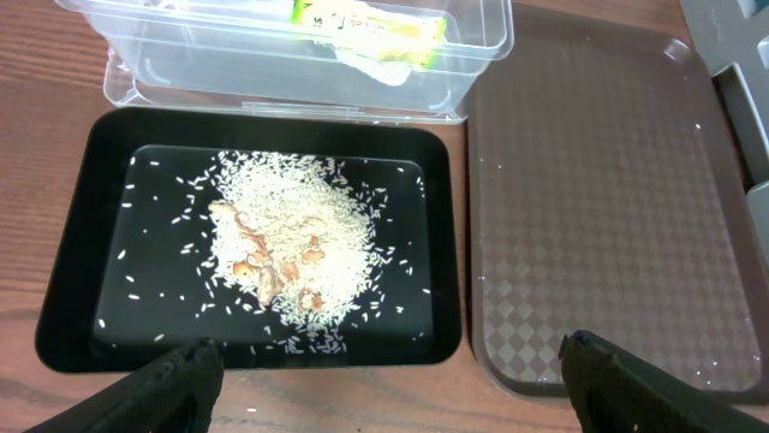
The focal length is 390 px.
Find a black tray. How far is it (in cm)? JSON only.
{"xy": [177, 138], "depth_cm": 31.9}
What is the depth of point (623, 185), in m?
0.393
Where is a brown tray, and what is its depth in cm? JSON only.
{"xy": [615, 247], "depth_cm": 36.7}
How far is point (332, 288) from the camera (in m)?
0.307
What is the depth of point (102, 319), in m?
0.273
